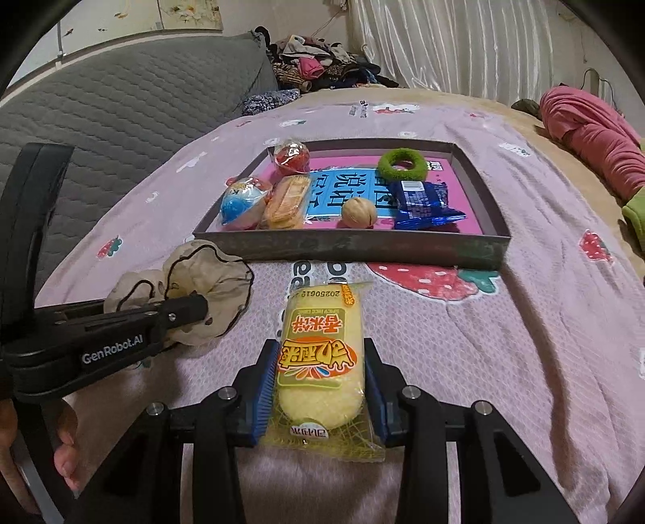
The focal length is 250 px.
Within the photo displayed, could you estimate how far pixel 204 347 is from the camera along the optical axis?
16.5 centimetres

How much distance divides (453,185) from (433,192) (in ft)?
0.266

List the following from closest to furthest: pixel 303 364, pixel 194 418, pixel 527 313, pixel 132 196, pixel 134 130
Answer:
pixel 194 418 < pixel 303 364 < pixel 527 313 < pixel 132 196 < pixel 134 130

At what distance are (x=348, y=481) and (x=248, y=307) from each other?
14.3cm

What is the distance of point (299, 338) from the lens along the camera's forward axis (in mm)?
107

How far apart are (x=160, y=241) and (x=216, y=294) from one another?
0.197 metres

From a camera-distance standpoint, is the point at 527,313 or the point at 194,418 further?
the point at 527,313

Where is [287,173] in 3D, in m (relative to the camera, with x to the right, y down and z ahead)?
(-0.043, -0.142, 0.300)

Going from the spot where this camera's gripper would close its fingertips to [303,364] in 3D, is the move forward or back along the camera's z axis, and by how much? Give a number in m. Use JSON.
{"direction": "back", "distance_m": 0.031}

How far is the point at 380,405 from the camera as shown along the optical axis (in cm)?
7.2

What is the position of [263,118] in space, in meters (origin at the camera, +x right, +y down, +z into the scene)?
(-0.184, -0.532, 0.663)

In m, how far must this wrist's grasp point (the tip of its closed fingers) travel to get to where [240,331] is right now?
0.074

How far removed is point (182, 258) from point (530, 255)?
0.291 metres

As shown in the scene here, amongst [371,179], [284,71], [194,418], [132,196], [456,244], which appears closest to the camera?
[194,418]

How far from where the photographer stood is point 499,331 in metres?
0.133

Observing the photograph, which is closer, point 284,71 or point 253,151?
point 253,151

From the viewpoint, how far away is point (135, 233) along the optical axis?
315mm

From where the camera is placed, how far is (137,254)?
273mm

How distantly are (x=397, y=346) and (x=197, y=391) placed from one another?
13.4 cm

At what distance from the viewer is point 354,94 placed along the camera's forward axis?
36.06 inches

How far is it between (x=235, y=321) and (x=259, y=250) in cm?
7.4

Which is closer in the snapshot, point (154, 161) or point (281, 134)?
point (281, 134)

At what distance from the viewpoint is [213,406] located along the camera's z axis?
0.221ft

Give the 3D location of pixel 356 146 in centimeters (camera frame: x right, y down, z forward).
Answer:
(5.5, -20.7, 33.8)

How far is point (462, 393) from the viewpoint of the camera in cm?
11.2

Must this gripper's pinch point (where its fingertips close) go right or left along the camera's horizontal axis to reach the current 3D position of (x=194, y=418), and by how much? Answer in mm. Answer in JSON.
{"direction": "left", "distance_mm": 42}

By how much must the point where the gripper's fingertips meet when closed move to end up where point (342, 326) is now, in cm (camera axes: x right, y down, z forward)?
(0.9, -1.6, -1.9)
